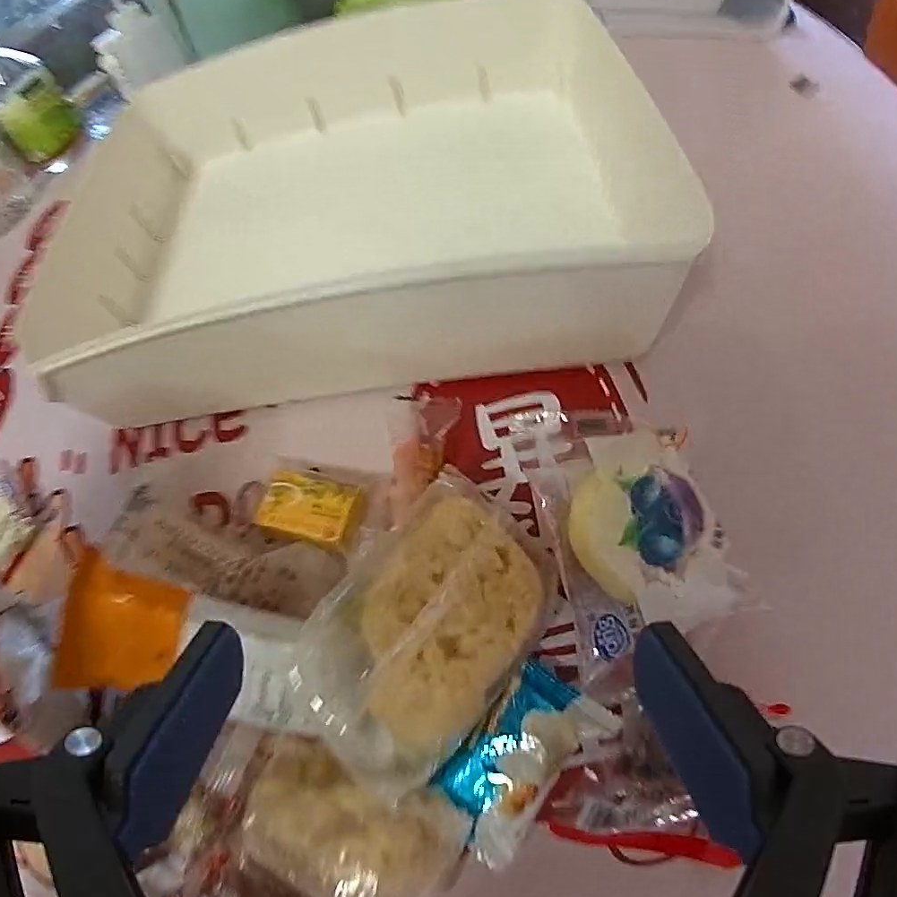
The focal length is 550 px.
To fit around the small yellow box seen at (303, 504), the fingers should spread 3 centimeters.
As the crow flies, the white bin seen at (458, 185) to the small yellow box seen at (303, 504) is 21 centimeters.
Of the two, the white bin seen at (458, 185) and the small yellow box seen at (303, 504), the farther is the white bin.
